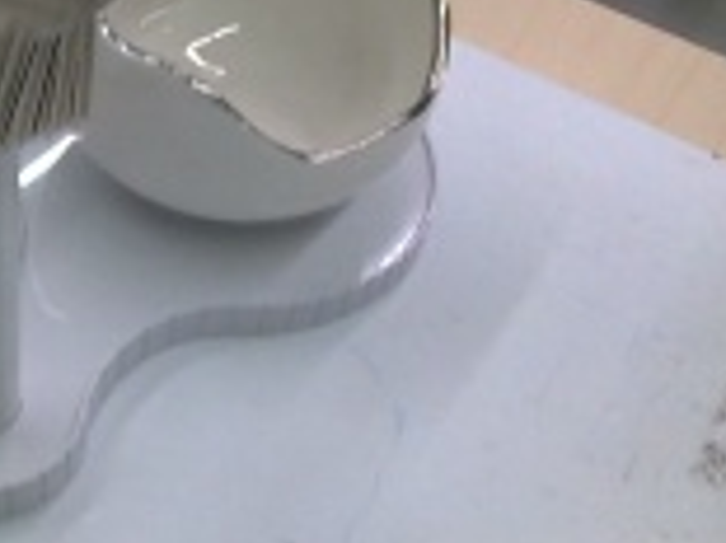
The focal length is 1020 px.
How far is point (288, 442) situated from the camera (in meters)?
0.312

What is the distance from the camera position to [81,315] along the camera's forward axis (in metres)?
0.304

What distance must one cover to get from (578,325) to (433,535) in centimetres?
10.7

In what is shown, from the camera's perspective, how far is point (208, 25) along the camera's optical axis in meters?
0.357

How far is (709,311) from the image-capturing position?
399 mm

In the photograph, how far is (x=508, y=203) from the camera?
16.18 inches

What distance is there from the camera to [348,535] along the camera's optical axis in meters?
0.297

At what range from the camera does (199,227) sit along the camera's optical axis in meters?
0.341

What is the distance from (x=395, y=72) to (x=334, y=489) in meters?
0.138

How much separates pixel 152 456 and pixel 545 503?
4.66 inches

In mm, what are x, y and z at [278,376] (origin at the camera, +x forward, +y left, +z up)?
(327, 28, -33)

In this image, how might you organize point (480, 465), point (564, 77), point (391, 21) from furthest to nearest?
point (564, 77)
point (391, 21)
point (480, 465)

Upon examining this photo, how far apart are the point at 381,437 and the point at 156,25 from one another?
154 millimetres

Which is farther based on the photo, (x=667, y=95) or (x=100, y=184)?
(x=667, y=95)

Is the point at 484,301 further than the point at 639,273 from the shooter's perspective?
No

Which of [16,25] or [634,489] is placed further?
[634,489]

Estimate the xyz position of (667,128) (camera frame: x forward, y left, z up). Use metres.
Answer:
(0.502, -0.137, 0.067)

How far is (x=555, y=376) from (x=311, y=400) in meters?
0.086

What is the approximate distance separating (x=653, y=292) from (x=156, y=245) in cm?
18.4

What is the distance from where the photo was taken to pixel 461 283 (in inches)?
14.81

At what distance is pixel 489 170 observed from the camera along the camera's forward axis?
1.383 feet

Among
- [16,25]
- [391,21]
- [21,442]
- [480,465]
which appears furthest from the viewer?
[391,21]

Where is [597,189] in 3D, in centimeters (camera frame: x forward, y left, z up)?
(43.0, -9.1, 3.4)
